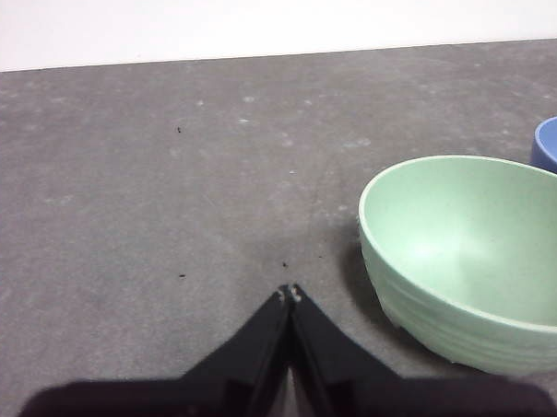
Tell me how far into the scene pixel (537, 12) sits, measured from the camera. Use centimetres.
approx. 79.3 cm
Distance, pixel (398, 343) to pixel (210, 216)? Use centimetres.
approx. 18.2 cm
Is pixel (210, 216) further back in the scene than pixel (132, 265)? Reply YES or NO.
YES
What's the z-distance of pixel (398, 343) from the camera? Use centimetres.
approx. 25.0 cm
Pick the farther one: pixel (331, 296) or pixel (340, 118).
pixel (340, 118)
